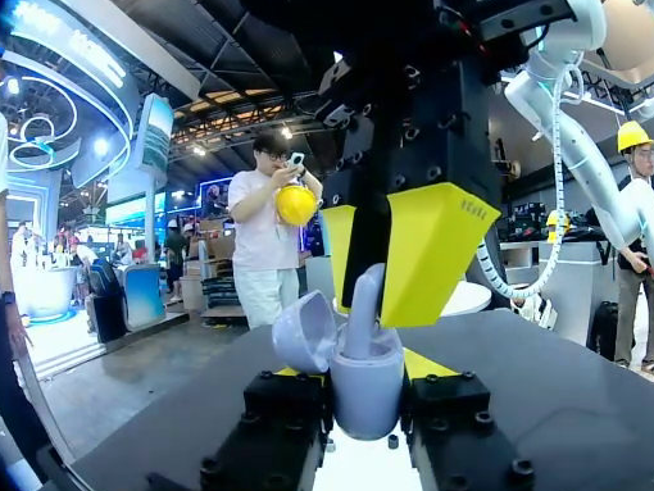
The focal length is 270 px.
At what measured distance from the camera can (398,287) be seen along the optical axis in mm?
69

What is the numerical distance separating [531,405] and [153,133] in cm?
377.9

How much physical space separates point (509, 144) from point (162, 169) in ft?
20.991

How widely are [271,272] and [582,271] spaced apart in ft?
6.489

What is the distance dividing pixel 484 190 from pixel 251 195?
4.174 ft

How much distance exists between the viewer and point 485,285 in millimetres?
1040

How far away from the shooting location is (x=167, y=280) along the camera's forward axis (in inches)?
166.46

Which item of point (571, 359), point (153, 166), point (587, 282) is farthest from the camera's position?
point (153, 166)

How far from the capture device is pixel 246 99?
537.3 cm

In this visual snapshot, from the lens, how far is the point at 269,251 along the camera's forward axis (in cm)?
130.7

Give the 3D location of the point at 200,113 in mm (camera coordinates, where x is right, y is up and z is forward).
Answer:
(-3210, 3187, 5560)

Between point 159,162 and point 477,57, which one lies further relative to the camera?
point 159,162

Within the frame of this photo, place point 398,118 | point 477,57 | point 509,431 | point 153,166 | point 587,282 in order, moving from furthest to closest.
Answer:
point 153,166 > point 587,282 > point 509,431 > point 398,118 > point 477,57

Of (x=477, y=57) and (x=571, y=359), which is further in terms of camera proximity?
(x=571, y=359)

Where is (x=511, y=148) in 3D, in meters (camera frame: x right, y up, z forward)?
(3.924, 2.182, 4.606)

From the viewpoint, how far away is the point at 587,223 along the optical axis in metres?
1.310

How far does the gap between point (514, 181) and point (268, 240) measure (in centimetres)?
577.5

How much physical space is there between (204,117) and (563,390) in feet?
23.530

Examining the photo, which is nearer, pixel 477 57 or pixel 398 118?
pixel 477 57

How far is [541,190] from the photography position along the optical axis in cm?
435.9

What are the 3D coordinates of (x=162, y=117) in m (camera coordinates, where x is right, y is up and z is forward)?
(-2.219, 1.640, 2.763)

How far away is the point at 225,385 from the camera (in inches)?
13.87

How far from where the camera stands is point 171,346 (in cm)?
223.0
